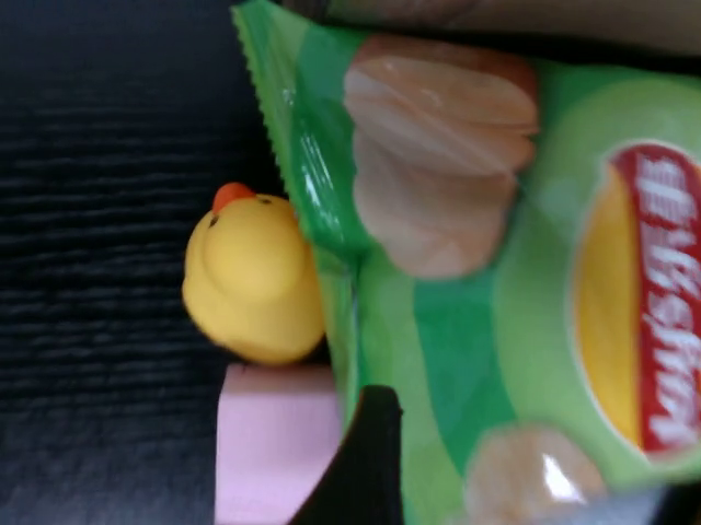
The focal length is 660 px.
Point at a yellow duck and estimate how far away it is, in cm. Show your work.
Position in the image: (253, 275)
Edge pixels: (235, 183), (261, 362)
Apparent size = √((261 - 235)² + (362 - 183)²) = 181 px
Actual size ≈ 5.0 cm
Depth = focal length × actual size / apparent size = 660 × 5.0 / 181 = 18.2 cm
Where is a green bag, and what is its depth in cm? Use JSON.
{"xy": [493, 275], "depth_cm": 14.9}
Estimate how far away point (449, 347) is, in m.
0.150
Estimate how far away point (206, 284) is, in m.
0.180
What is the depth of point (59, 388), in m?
0.203
